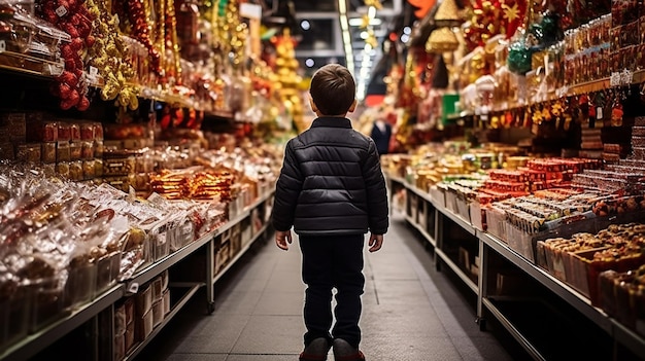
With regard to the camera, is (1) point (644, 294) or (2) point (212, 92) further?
(2) point (212, 92)

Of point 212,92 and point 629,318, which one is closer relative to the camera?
point 629,318

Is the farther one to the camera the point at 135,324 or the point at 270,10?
the point at 270,10

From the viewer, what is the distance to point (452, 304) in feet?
14.7

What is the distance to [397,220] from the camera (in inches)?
375

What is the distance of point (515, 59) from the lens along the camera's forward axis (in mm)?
4402

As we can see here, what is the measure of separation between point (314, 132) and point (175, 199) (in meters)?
1.37

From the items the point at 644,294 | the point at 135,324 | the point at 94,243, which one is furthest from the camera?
the point at 135,324

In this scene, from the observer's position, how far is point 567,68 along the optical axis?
3.57m

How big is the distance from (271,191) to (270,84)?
3710mm

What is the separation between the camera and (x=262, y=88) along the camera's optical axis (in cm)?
964

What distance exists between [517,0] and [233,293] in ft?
10.4

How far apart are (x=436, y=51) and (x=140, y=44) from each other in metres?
3.73

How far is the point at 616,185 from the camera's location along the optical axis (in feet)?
10.4

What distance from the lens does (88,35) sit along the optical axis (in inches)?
115

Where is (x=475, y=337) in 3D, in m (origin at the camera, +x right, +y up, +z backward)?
(0.88, -0.91, -3.72)

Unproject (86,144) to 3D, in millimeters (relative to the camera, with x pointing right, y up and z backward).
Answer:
(-1258, 192, -3441)

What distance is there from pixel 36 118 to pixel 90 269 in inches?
46.0

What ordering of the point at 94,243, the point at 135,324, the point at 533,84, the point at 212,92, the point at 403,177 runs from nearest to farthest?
the point at 94,243, the point at 135,324, the point at 533,84, the point at 212,92, the point at 403,177

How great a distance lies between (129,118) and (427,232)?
3157 mm

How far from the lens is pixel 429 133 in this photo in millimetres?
10289

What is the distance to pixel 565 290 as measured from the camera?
2.40 m

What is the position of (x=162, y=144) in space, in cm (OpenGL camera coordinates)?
(-124, 28, -500)
